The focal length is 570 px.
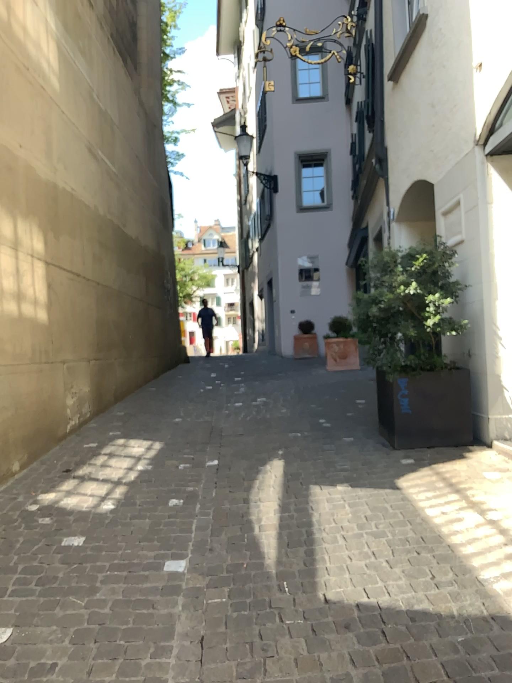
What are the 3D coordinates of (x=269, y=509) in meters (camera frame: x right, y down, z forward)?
(0.07, 1.02, 3.45)

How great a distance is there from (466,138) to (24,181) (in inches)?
144

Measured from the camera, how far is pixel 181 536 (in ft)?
10.3

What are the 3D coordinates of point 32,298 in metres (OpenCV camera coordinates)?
(-1.83, -0.33, 4.67)

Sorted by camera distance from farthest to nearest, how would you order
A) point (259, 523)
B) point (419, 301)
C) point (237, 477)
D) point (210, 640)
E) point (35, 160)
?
point (35, 160)
point (419, 301)
point (237, 477)
point (259, 523)
point (210, 640)

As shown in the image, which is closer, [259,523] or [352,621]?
[352,621]

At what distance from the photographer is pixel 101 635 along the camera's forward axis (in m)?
2.26

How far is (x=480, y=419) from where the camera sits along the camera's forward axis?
477 centimetres

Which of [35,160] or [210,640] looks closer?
[210,640]

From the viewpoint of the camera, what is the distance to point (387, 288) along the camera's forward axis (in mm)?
4672

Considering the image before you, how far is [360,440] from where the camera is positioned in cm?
473

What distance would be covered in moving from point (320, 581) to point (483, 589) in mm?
687

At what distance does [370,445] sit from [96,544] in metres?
2.33

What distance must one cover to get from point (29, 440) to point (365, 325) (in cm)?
286

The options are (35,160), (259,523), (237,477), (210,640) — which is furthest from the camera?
(35,160)

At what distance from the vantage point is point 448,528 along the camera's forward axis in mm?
2994

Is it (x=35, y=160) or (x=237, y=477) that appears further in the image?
(x=35, y=160)

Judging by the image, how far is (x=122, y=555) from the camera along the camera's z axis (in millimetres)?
2934

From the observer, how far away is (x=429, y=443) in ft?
14.8

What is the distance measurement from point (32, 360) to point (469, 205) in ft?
12.4

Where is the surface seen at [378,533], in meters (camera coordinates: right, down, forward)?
(0.64, 1.02, 3.00)

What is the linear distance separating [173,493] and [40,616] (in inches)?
57.5

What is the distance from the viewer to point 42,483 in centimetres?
399
